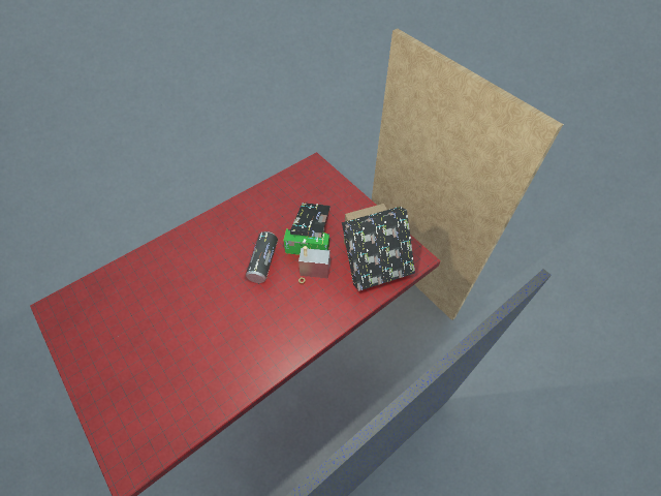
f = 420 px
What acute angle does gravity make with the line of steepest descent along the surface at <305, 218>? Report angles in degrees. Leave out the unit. 66
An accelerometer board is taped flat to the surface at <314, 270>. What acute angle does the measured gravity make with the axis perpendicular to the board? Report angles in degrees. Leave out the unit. 90
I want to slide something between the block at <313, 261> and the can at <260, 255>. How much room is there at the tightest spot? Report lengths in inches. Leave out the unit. 3.0
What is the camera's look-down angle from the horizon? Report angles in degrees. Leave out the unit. 55
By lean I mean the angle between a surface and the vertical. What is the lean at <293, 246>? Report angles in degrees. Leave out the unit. 1
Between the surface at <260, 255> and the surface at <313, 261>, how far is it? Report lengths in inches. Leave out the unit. 5.5
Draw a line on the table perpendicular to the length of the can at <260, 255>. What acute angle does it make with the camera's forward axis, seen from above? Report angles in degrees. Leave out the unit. 80
